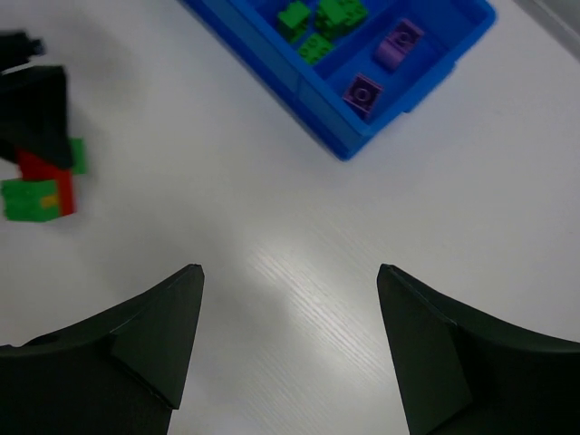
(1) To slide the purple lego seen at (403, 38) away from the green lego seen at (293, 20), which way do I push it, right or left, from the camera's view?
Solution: Right.
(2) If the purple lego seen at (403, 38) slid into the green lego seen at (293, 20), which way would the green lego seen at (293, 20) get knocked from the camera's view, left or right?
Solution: Left.
